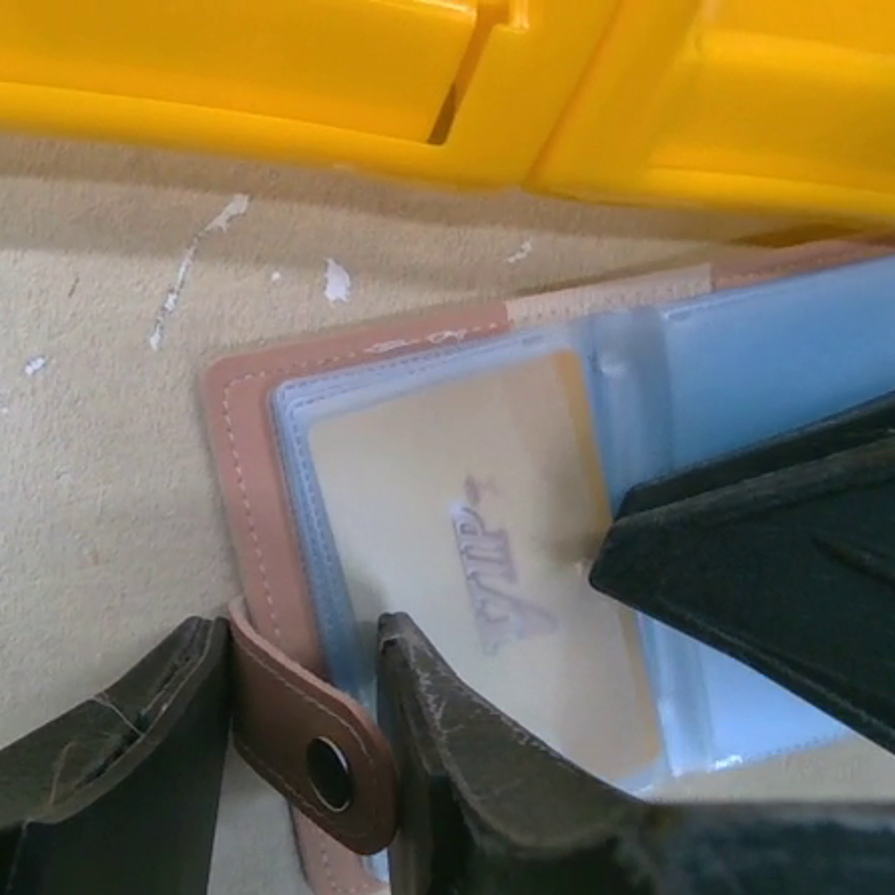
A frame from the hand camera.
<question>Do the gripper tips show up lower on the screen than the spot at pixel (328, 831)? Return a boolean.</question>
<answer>false</answer>
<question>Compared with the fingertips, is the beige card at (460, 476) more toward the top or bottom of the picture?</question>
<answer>top</answer>
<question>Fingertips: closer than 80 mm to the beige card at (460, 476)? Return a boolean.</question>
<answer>true</answer>
